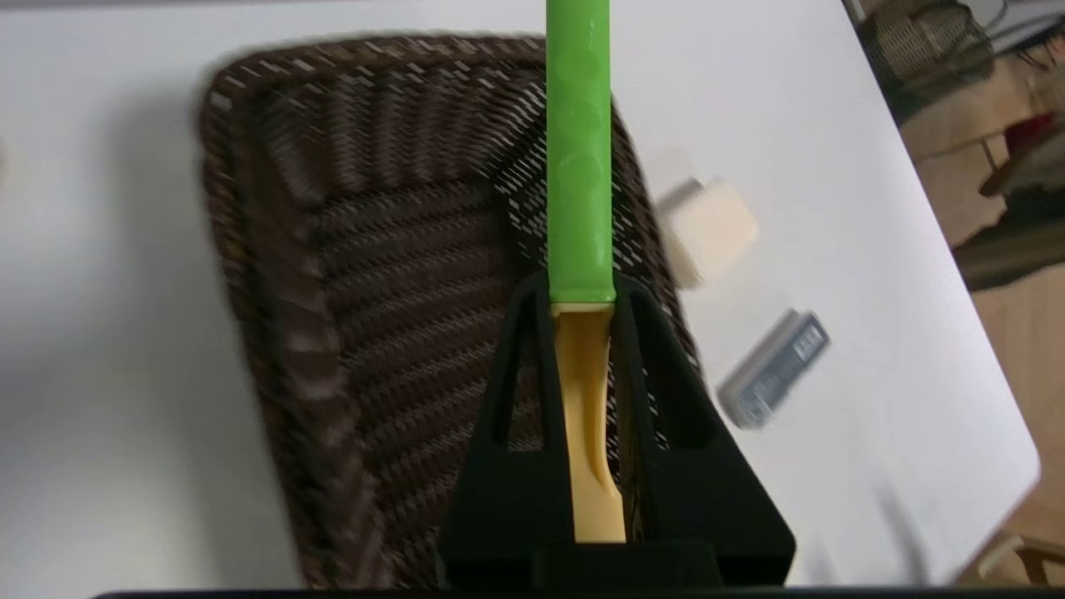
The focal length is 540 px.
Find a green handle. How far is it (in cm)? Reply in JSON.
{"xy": [586, 242], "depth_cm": 10.9}
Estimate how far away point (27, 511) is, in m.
0.241
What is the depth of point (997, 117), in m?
2.220
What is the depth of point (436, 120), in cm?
31.0
